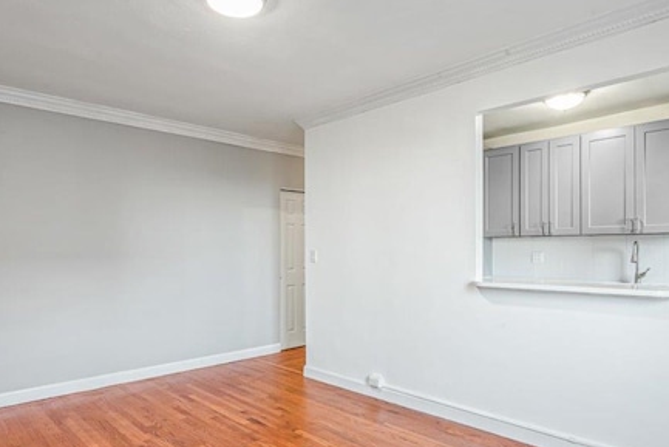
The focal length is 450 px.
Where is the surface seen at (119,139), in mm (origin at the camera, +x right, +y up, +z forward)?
(-2137, 819, 4664)

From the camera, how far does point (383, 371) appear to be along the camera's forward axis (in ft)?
12.7

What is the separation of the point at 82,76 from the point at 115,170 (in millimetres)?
1118

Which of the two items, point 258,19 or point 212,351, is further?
point 212,351

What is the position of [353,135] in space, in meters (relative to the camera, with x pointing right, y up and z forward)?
(0.18, 0.82, 4.30)

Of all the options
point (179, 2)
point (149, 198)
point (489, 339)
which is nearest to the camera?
point (179, 2)

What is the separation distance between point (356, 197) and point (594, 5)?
2321 millimetres

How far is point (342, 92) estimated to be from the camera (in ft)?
13.0

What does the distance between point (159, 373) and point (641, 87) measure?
5.09m

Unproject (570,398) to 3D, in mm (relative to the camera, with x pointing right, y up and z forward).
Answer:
(1499, -1108, 2728)

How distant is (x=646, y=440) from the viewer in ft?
7.88

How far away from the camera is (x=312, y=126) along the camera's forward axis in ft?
15.6

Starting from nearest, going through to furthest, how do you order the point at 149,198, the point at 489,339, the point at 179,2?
the point at 179,2, the point at 489,339, the point at 149,198

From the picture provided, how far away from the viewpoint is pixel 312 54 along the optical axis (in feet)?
10.6

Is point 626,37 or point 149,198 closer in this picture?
point 626,37

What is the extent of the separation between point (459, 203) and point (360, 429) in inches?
72.1

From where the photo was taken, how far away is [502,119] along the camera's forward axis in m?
4.36

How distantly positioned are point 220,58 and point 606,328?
10.2 ft

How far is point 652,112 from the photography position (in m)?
3.93

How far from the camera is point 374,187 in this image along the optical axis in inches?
160

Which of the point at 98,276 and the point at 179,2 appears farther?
the point at 98,276

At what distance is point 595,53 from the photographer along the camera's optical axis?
9.03 feet

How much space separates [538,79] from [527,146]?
1.34 m
